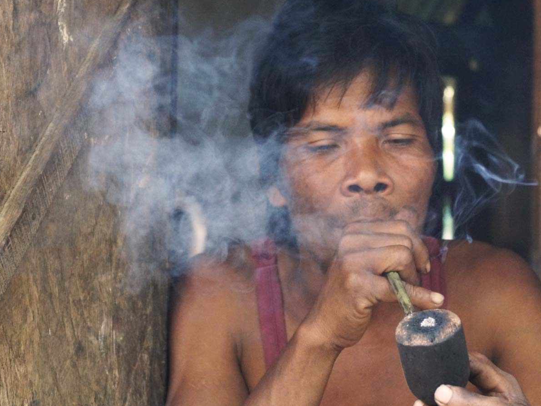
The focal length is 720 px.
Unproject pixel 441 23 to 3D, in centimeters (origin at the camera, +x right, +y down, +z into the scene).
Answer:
(150, -157, 626)

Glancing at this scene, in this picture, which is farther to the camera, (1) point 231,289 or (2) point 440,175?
(2) point 440,175

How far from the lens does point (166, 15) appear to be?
2.46 metres

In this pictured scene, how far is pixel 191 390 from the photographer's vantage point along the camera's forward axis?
239 cm

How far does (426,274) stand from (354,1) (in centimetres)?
104

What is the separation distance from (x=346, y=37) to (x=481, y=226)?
431 cm

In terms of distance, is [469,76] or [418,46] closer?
[418,46]

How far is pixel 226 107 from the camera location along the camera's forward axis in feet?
15.4

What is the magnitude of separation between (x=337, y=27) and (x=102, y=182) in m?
0.99

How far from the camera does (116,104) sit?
7.32 ft

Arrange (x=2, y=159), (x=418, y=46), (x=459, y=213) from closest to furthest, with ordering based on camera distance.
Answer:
1. (x=2, y=159)
2. (x=418, y=46)
3. (x=459, y=213)

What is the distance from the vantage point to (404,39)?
8.45 feet

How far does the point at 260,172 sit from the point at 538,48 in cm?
244

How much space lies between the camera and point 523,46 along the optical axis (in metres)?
5.73

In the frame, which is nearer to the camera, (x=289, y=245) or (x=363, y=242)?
(x=363, y=242)

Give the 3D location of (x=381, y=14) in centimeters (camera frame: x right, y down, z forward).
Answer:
(41, -70, 265)

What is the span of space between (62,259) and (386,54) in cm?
128

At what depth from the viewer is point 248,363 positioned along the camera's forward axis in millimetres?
2513

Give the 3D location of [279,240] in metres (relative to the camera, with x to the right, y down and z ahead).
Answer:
(0.04, 0.15, 2.84)

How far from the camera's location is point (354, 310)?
1928 mm

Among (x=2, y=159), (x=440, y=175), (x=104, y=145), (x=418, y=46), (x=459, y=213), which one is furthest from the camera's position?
(x=459, y=213)

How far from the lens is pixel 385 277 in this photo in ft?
6.26

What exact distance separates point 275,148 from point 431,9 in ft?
13.7
